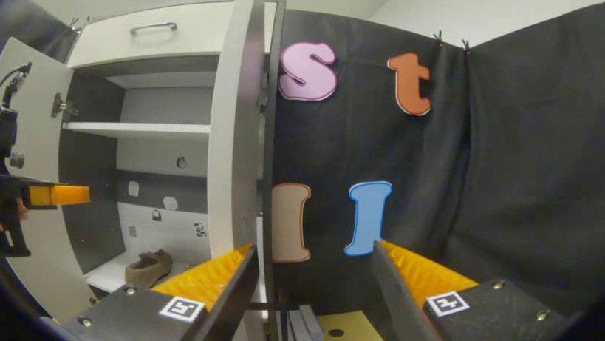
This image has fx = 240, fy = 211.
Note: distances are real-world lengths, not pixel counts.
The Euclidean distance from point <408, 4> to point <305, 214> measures 1952 millimeters.
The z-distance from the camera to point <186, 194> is 647 millimeters.
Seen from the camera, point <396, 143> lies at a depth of 762 millimeters.
